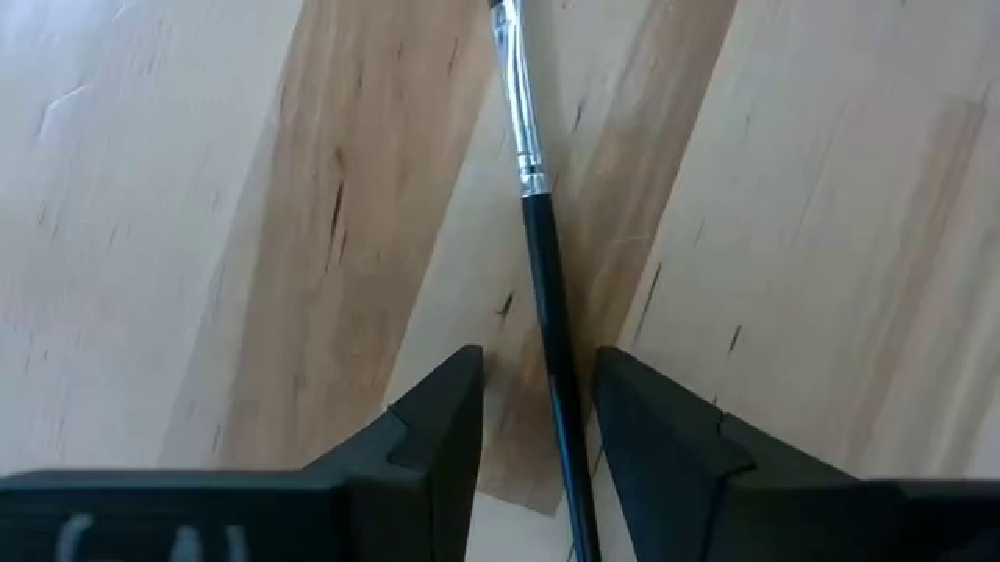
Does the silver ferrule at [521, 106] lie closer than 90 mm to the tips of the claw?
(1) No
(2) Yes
2
